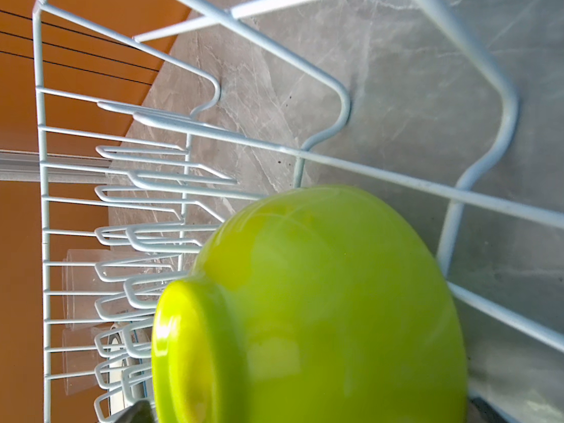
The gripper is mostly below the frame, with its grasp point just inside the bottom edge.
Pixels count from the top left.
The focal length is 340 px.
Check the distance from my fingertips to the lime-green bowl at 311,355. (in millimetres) 23 mm
